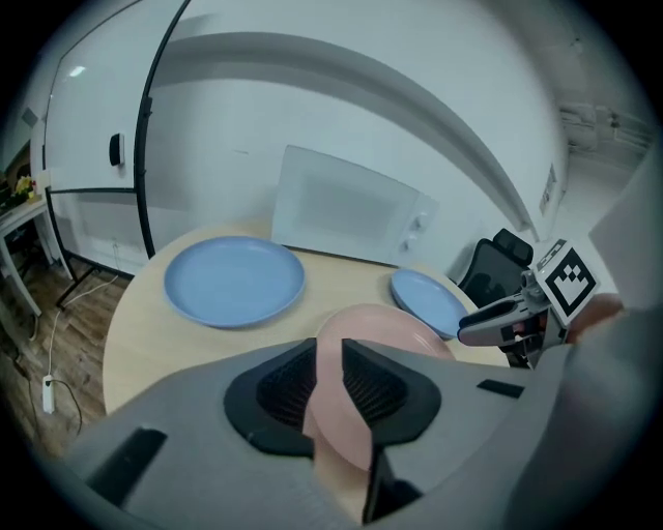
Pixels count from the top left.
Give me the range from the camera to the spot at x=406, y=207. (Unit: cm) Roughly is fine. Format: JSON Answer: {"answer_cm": 39}
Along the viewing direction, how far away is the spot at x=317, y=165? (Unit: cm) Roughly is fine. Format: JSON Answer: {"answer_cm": 31}
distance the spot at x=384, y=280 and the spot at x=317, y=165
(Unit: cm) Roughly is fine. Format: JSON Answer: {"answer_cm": 34}
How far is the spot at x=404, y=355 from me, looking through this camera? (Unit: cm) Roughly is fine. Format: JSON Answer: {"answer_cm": 8}
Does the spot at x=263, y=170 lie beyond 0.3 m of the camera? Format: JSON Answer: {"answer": true}
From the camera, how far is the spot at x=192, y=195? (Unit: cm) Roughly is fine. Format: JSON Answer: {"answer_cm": 60}
